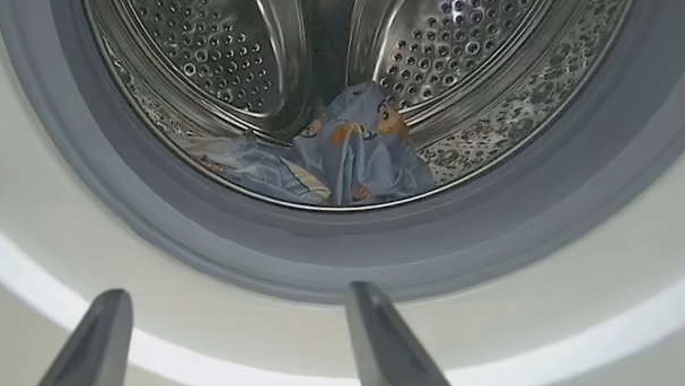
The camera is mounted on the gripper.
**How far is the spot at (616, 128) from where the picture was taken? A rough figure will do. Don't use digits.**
Thirty centimetres.

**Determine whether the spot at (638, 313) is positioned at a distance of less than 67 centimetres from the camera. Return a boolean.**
True

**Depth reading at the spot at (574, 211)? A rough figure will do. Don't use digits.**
Thirty-two centimetres.

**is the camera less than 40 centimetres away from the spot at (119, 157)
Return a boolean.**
True

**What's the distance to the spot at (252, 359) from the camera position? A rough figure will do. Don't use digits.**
Thirty-six centimetres.

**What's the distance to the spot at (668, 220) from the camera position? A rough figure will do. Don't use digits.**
Thirty-two centimetres.

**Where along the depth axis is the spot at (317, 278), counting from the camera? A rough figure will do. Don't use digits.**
Thirty-four centimetres.

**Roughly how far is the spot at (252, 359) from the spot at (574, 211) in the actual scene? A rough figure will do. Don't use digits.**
Twenty-one centimetres.

